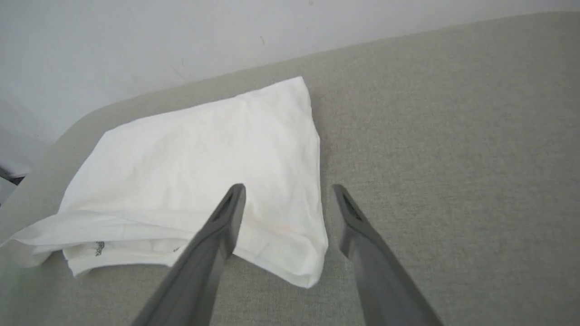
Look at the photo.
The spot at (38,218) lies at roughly 11.7 inches from the camera.
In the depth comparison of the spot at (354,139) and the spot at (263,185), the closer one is the spot at (263,185).
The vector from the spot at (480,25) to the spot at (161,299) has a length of 18.9 inches.
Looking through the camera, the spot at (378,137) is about 8.5 inches away.
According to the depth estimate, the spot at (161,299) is 2.2 inches from the camera.
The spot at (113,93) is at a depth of 27.6 inches.
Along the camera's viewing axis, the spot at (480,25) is 12.6 inches out.
